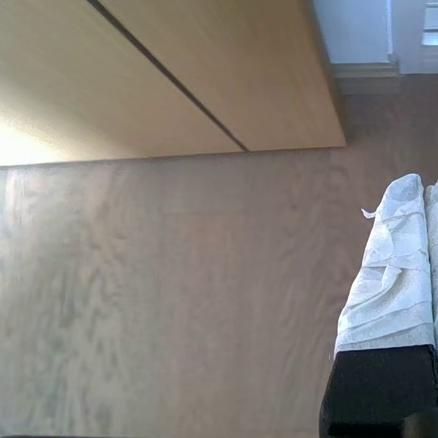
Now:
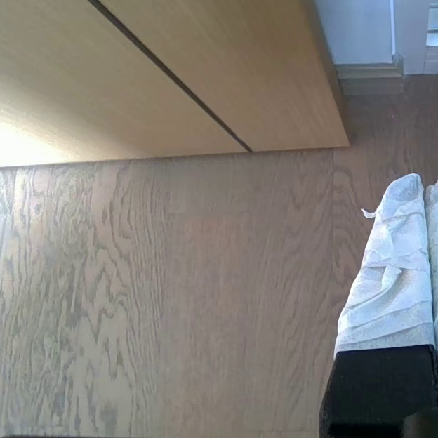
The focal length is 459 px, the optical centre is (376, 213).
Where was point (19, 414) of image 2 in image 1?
[11, 416]
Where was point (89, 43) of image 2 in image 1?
[84, 41]
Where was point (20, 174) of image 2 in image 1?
[11, 174]
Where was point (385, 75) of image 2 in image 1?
[382, 74]
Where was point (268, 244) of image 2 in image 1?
[264, 244]
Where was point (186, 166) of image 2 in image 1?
[181, 166]
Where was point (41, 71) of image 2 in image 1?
[35, 69]
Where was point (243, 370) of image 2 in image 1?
[240, 371]
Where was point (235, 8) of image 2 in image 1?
[232, 6]
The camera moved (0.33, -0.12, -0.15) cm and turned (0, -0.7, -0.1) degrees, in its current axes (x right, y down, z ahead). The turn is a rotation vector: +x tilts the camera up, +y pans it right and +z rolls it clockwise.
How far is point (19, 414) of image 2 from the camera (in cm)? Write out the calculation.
Match in image 1: (11, 416)
Lens distortion: small
Corrected for the turn = (11, 416) rotated by (0, 0.7, 0.1) degrees = (20, 413)
Disparity in x = 20 - 19 = 1 px, too small to triangulate
Depth by eye ≈ 70.0 cm
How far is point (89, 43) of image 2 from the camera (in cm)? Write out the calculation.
Match in image 1: (84, 41)
Lens distortion: small
Corrected for the turn = (84, 41) rotated by (0, 0.7, 0.1) degrees = (92, 42)
Disparity in x = 92 - 89 = 3 px, too small to triangulate
Depth by eye ≈ 41.3 cm
